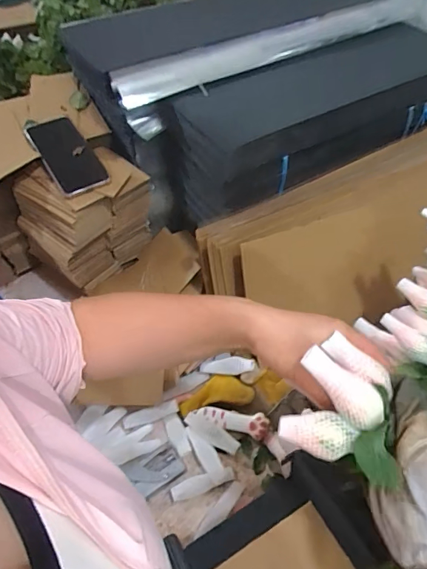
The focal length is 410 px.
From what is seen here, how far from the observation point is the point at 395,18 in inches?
31.89

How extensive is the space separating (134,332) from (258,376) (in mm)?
290

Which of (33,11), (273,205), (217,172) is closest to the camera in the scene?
(217,172)

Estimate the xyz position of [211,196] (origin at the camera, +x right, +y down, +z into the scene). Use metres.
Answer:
(-0.003, -0.134, 0.619)

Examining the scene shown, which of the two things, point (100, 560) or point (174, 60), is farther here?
point (174, 60)

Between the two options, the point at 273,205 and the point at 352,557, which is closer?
the point at 352,557

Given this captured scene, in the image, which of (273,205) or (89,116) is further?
(89,116)

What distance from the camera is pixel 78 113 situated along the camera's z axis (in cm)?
70.9

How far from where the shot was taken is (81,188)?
2.009 ft

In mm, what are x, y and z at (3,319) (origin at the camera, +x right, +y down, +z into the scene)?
(-171, 28, 331)

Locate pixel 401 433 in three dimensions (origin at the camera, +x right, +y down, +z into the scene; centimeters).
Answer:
(14.5, 11.4, 31.3)

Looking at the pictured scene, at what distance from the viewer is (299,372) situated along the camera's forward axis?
346 millimetres

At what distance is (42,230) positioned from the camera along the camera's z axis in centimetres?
67.4

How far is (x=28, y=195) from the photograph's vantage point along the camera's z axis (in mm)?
644

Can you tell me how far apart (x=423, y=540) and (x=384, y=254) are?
512 millimetres

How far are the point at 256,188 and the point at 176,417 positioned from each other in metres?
0.36

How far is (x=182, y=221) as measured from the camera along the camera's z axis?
769 mm

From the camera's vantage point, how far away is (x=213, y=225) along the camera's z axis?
1.967 ft

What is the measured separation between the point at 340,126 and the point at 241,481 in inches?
21.26

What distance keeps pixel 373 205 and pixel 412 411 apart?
0.45 meters

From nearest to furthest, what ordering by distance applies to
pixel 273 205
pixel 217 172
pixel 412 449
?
pixel 412 449 → pixel 217 172 → pixel 273 205

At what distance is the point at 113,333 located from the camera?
403 millimetres

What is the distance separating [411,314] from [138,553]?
0.42 metres
